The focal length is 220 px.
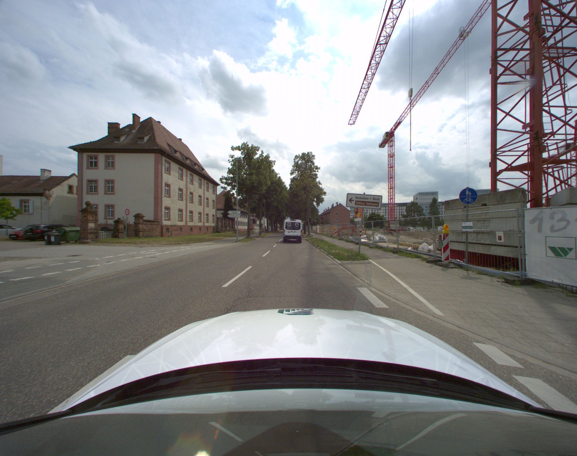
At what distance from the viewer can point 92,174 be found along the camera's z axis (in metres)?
28.8

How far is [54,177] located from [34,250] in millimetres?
27177

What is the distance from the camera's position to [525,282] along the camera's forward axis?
5.66 metres

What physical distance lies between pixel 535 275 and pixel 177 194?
124ft

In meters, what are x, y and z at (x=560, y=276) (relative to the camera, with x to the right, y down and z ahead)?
(6.30, 1.16, 5.07)

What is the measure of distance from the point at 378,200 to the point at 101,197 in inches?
1375

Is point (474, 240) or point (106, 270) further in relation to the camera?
point (474, 240)

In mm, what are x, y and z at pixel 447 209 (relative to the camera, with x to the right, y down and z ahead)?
(8050, -893, 11195)

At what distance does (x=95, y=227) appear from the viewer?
19.5 metres

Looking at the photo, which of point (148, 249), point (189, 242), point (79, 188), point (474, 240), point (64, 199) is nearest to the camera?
point (474, 240)

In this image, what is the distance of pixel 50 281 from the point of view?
6.33 metres

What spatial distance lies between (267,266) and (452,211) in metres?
9.63

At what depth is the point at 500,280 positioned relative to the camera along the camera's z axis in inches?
239

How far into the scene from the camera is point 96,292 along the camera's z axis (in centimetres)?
531

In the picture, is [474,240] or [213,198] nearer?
[474,240]

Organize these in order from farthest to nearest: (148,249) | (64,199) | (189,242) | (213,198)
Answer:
(213,198) → (64,199) → (189,242) → (148,249)

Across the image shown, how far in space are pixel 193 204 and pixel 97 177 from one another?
13356mm

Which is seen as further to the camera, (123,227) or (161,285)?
(123,227)

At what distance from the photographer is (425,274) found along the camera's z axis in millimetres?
6991

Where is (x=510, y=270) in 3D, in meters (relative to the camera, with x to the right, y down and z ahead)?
(6.16, 1.23, 6.12)

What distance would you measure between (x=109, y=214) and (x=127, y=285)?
31721 millimetres

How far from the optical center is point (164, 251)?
14031mm

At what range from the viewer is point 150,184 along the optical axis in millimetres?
28806
